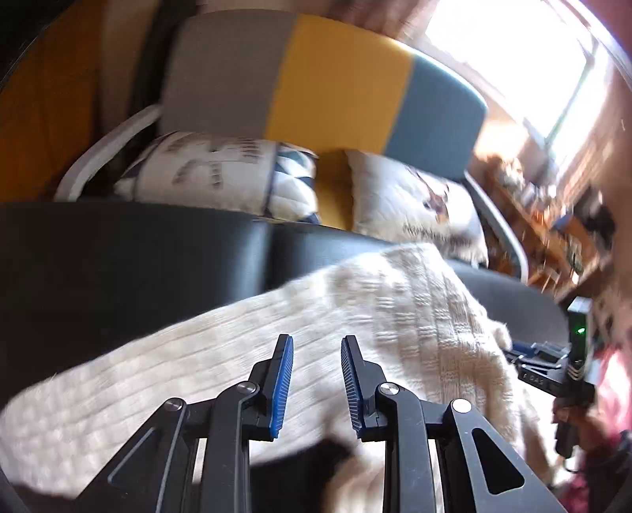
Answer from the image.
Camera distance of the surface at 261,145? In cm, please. around 62.6cm
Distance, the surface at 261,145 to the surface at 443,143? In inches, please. around 25.1in
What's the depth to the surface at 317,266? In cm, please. around 31.8cm
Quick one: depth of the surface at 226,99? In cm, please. around 56.6cm
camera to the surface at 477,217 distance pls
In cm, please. around 74.1cm
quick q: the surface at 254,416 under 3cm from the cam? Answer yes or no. no
